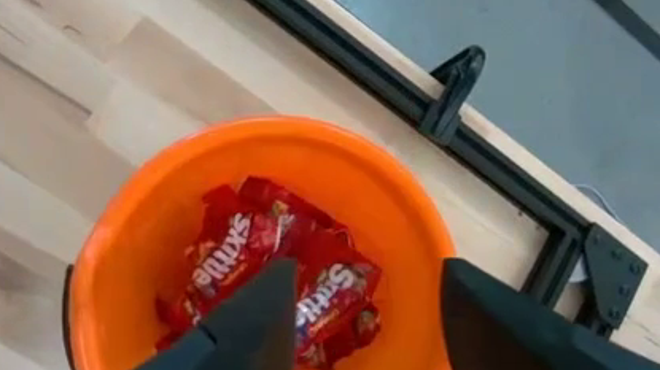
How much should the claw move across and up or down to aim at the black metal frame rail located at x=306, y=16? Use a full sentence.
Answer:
Before approaching the black metal frame rail located at x=306, y=16, the arm must first move 0.03 meters left and 0.05 meters up.
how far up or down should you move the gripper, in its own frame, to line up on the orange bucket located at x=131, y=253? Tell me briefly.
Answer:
It's 0.05 meters down.
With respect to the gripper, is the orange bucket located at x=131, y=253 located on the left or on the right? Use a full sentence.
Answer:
In the photo, the orange bucket located at x=131, y=253 is found to the left of the gripper.
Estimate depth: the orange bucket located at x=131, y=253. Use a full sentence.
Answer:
The orange bucket located at x=131, y=253 sits 0.23 meters from the camera.
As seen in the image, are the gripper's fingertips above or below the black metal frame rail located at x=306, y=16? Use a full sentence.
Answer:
In the image, the gripper's fingertips are below the black metal frame rail located at x=306, y=16.
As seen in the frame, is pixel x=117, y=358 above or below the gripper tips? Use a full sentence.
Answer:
In the frame, pixel x=117, y=358 is below the gripper tips.
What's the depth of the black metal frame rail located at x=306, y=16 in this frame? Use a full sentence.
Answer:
The camera is separated from the black metal frame rail located at x=306, y=16 by 0.36 meters.
